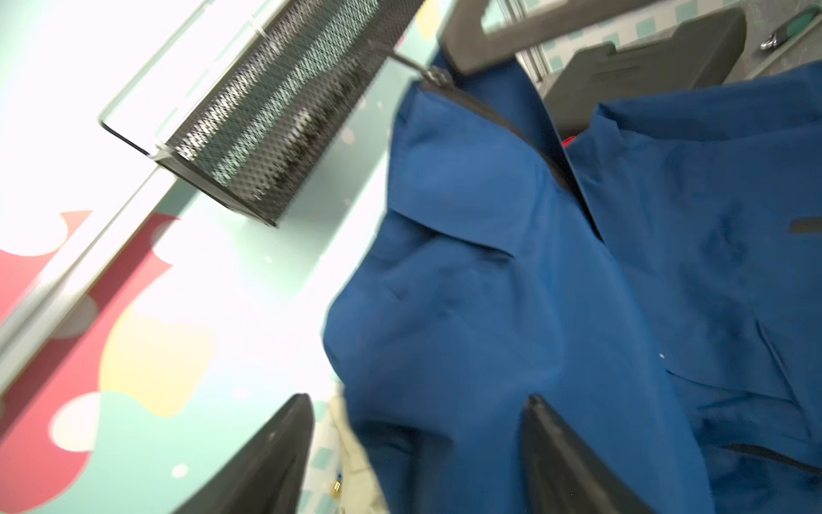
Looking through the gripper camera, what's the vertical distance between the gripper's aim line and the zipper slider @ [435, 76]? I need it in m. Format: JSON Count down as positive.
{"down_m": -0.094}
Is the zipper slider @ [435, 76] beyond where the jaws end up after a 0.1 metres advance along their pointing direction? Format: JSON
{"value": false}
Sideways move to line up with the zipper slider @ [435, 76], please. I need it in m. Format: JSON Positive means right.
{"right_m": 0.008}
